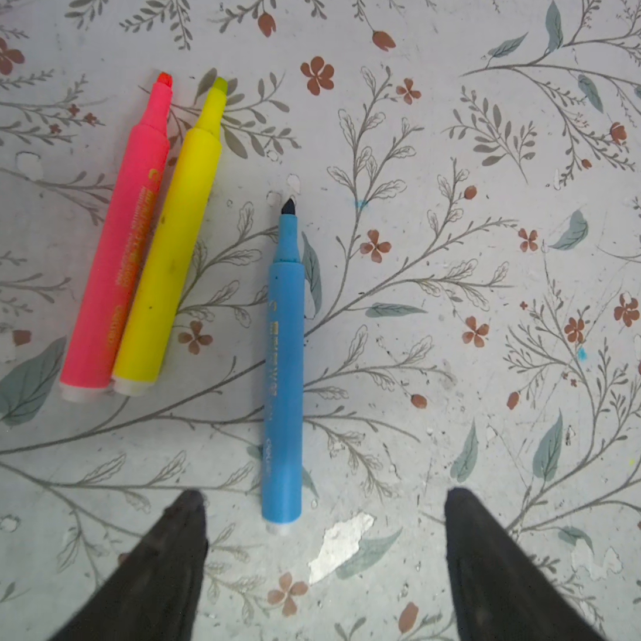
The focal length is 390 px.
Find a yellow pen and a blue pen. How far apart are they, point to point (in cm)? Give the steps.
Yellow pen: at (153, 312), depth ≈ 14.5 cm
Blue pen: at (282, 454), depth ≈ 15.1 cm
Gap in the image plane ≈ 6.9 cm
Depth gap = 15.1 − 14.5 = 0.6 cm
Total distance = √(gap in the image plane² + depth gap²) = √(6.9² + 0.6²) = 6.9 cm
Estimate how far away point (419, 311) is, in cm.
18.4
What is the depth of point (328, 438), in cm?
16.8
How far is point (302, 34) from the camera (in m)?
0.184
